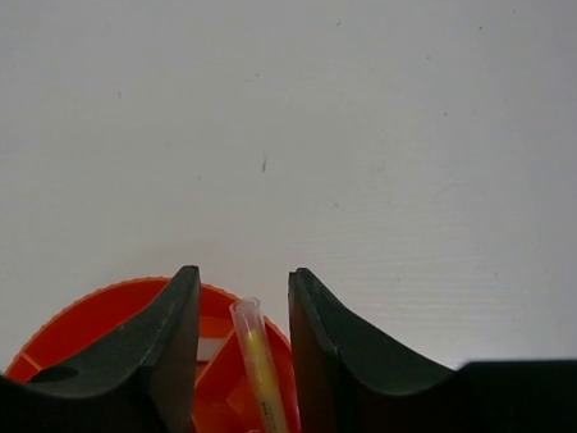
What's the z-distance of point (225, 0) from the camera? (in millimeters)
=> 413 millimeters
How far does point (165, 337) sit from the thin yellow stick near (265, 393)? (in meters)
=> 0.128 meters
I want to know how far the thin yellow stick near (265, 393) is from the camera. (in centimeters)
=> 20.7 centimeters
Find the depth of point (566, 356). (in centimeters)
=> 28.6 centimeters
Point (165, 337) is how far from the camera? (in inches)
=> 3.6 inches
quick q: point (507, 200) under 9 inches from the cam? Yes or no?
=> no
